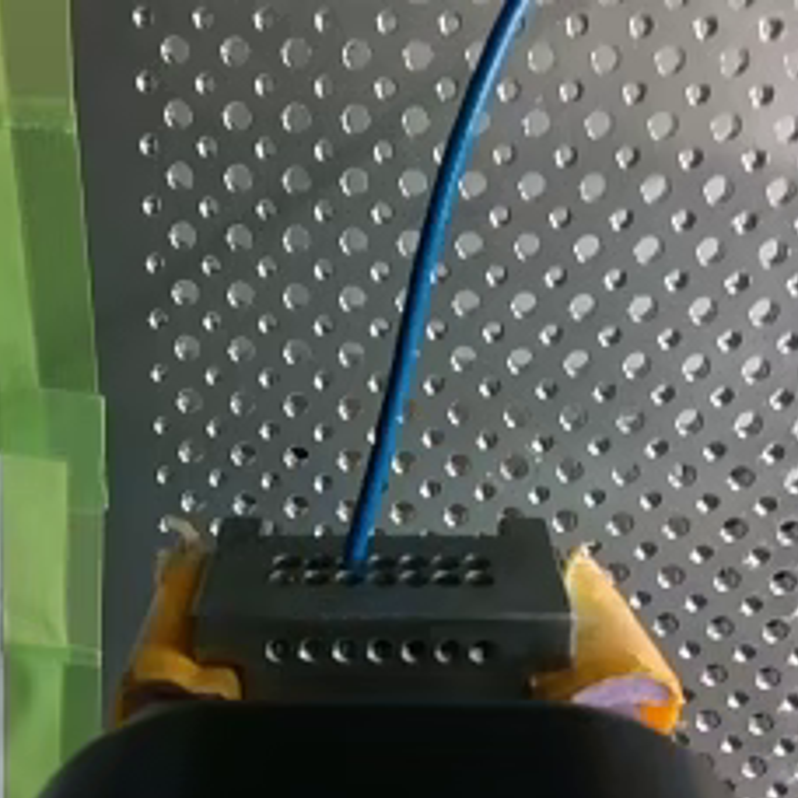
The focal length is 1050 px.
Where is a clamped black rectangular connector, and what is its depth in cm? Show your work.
Location: (435, 621)
Opposite edges: (194, 609), (568, 609)
Apparent size = 568 - 194 = 374 px
Actual size: about 4.4 cm
Depth = focal length * actual size / apparent size = 1050 * 4.4 / 374 = 12.4 cm
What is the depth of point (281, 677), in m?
0.127
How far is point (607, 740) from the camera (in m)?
0.089
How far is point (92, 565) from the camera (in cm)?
41.1
